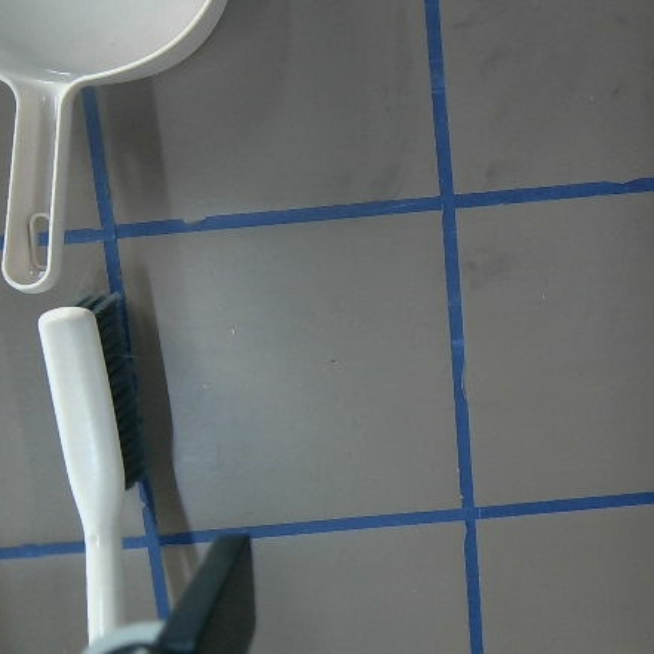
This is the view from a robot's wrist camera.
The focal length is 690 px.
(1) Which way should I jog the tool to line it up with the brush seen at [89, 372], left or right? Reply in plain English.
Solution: Relative to my fingers, the brush seen at [89, 372] is on my left.
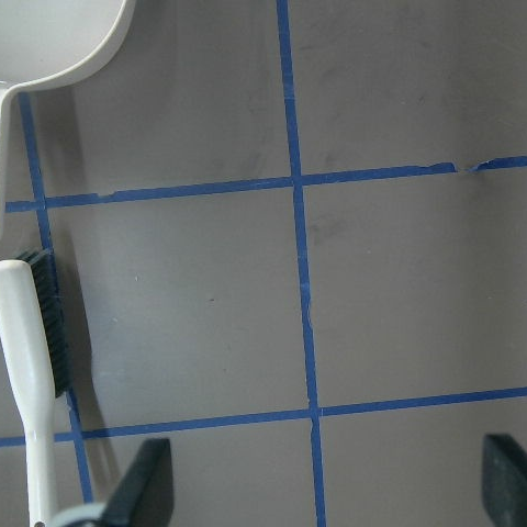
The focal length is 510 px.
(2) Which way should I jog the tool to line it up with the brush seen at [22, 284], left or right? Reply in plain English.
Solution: Relative to my fingers, the brush seen at [22, 284] is on my left.
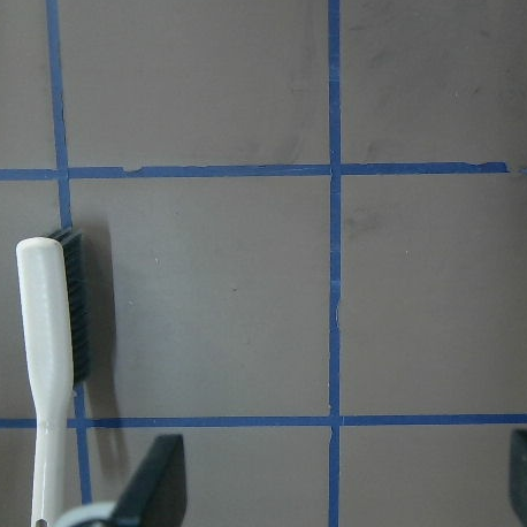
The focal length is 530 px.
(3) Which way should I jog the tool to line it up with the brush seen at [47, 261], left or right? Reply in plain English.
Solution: Relative to my fingers, the brush seen at [47, 261] is on my left.
